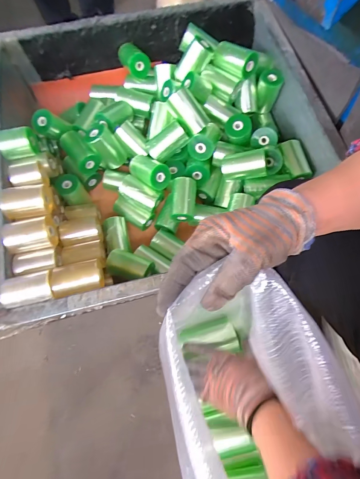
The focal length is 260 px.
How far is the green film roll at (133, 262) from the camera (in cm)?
63.5
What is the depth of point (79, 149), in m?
0.71
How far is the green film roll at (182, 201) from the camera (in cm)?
68.9
